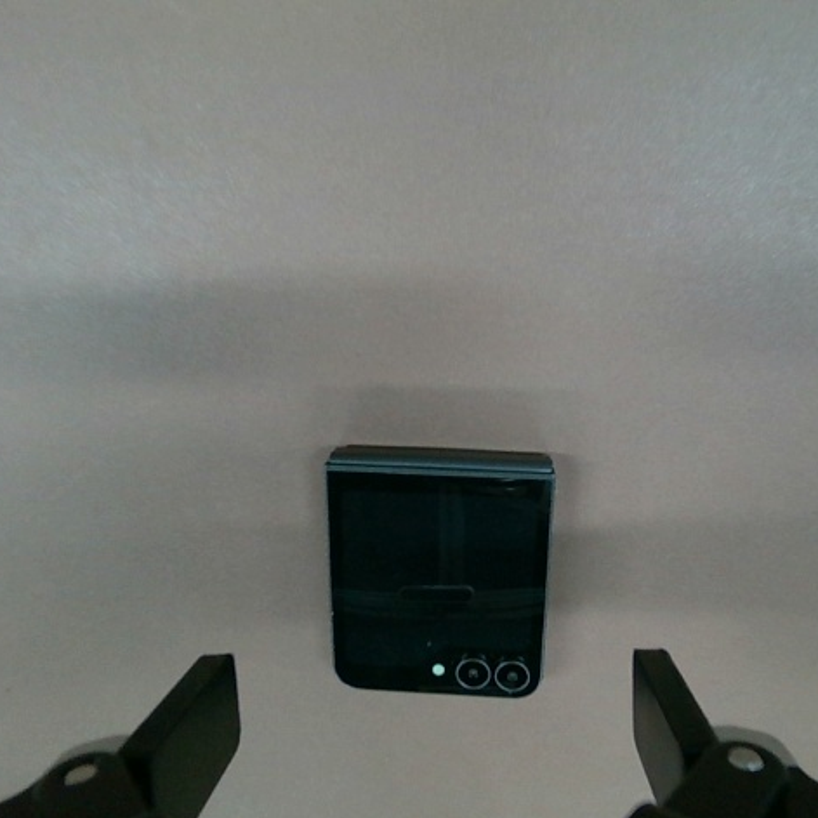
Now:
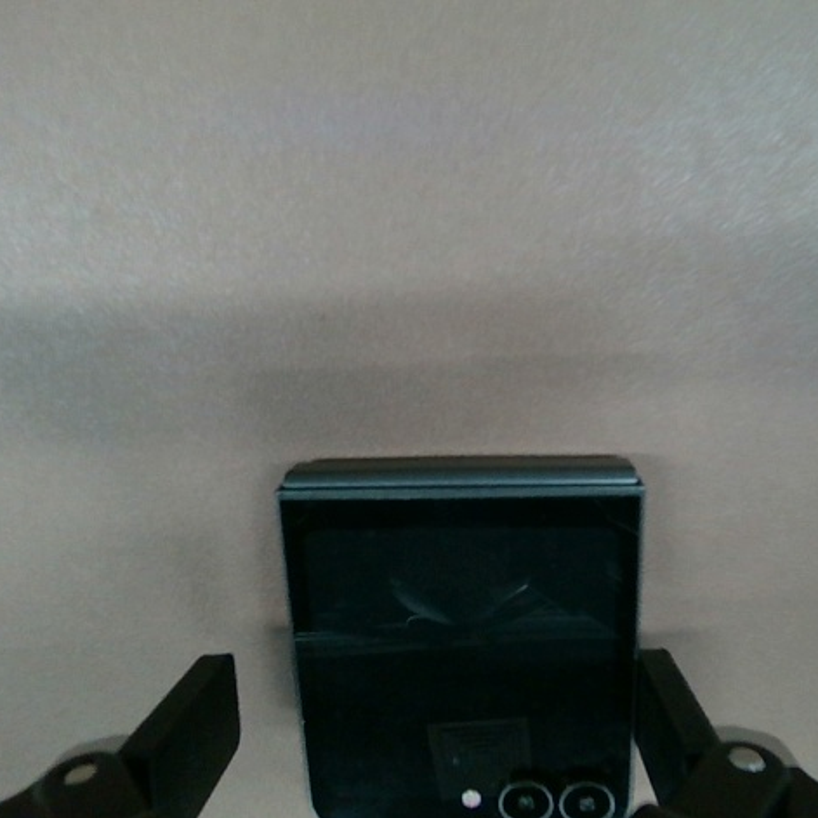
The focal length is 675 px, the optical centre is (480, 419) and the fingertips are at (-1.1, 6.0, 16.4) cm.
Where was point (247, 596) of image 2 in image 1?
[288, 514]
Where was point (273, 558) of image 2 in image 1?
[311, 496]
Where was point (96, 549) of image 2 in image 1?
[168, 477]
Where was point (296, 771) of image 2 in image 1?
[325, 648]
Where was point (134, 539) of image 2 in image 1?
[199, 469]
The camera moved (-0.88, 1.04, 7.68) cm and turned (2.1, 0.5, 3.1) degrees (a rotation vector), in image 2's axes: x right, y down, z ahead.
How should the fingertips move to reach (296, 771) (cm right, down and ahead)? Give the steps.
Match in image 1: (325, 648)
Lens distortion: small
Without the rotation = (325, 648) rotated by (-2.1, -0.5, -3.1) degrees = (330, 685)
Disparity in y = 685 − 771 = -86 px
Pixels from centre = 685 − 419 = 266 px
Depth = (focal length × move down − pixels from centre × move ahead) / disparity = (675 × 1.04 − 266 × 7.68) / (-86) = (702 − 2042.88) / (-86) = -1340.88 / (-86) = 15.6 cm
Right of the camera = (x − centre x) × depth / focal length = (296 − 480) × 15.6 / 675 = -4.3 cm
Down from the camera = (y − centre y) × depth / focal length = (771 − 419) × 15.6 / 675 = 8.1 cm
Offset = (right, down, depth) − fingertips = (-4.3, 8.1, 15.6) − (-1.1, 6.0, 16.4) = (-3.2, 2.1, -0.8) cm
Would closing now pinch that exact spot? no
